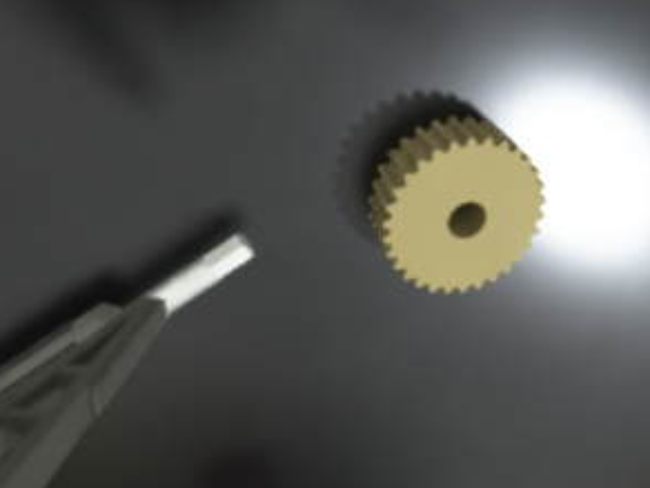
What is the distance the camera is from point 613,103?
183 mm

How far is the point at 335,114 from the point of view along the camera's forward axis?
0.17 m

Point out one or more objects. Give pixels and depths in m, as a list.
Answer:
- screwdriver (63, 342): 0.175 m
- gear (444, 183): 0.170 m

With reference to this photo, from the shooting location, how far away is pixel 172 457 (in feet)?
0.70

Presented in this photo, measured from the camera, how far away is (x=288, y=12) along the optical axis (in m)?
0.16

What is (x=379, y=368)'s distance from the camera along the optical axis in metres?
0.21

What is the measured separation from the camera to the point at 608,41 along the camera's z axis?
0.572 ft

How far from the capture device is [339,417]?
0.722 feet

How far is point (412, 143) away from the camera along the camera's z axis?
175 mm
